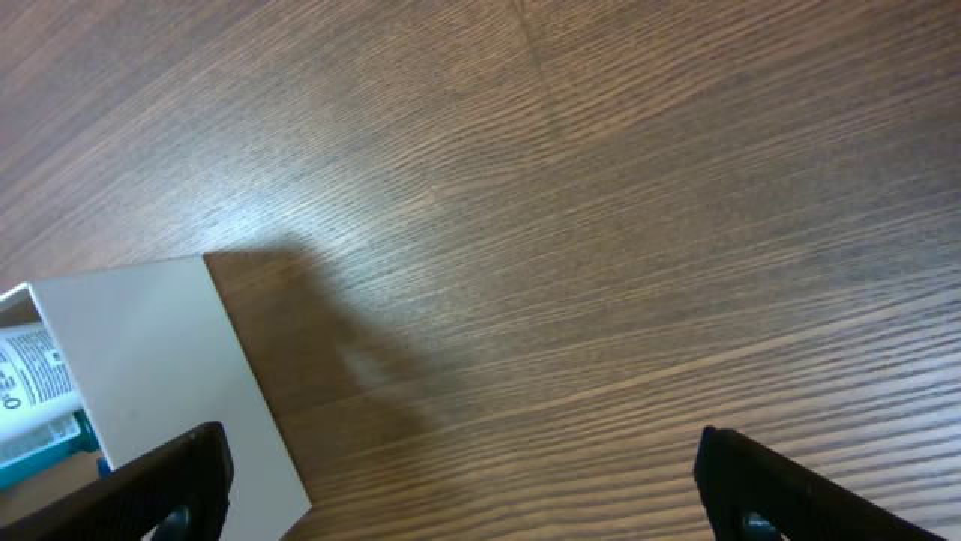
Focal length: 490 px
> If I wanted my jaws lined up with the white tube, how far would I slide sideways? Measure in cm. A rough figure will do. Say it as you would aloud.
left: twenty-two centimetres
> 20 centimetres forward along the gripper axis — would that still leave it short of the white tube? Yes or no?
no
